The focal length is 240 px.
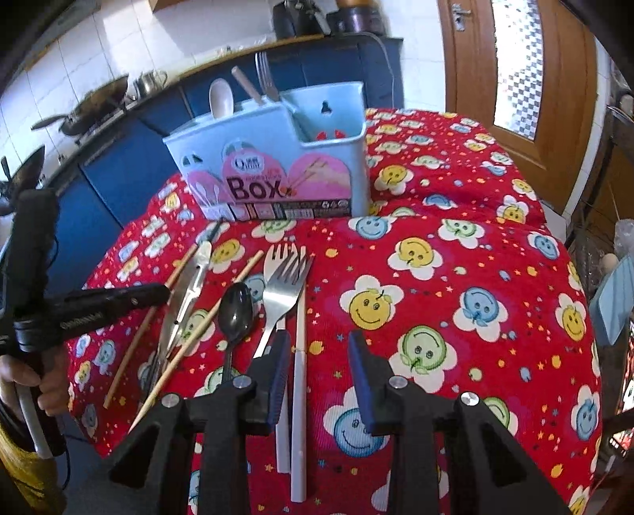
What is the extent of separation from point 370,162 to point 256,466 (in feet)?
0.966

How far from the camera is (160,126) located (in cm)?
50.9

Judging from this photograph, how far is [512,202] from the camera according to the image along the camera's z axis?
0.186m

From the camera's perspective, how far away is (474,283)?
0.141 m

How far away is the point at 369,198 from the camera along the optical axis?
8.71 inches

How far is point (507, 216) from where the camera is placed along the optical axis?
0.190m

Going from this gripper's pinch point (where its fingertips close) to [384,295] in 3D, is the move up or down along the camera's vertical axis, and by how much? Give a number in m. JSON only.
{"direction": "up", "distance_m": 0.024}

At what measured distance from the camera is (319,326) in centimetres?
14.8

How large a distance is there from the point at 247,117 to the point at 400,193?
0.164 metres

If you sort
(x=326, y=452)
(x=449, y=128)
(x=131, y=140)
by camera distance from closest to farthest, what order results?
(x=326, y=452)
(x=449, y=128)
(x=131, y=140)

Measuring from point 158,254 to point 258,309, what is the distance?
0.551ft

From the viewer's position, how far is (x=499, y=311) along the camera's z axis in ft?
0.405

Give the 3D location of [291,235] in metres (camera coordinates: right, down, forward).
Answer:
(-0.023, -0.034, 0.207)

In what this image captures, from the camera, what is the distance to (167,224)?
275 mm

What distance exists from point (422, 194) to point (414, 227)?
0.070 metres

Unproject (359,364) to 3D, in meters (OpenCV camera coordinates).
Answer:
(0.017, 0.036, 0.093)

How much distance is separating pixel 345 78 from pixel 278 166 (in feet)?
3.495

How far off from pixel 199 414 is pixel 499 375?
14.8cm

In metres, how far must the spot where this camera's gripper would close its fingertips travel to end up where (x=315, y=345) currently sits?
0.013

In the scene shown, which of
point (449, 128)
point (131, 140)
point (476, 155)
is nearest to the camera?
point (476, 155)

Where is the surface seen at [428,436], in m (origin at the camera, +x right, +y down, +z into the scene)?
(0.031, 0.045, 0.052)

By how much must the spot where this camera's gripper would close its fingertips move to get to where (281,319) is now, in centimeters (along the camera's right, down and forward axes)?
(-2.5, -0.8, 2.4)

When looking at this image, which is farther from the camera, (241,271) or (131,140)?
(131,140)

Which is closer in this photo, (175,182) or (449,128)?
(449,128)

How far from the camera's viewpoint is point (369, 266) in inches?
6.60

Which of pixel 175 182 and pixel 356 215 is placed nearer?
pixel 356 215

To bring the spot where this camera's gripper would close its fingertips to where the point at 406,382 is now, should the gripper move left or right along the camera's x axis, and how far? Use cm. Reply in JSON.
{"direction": "right", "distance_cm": 3.0}
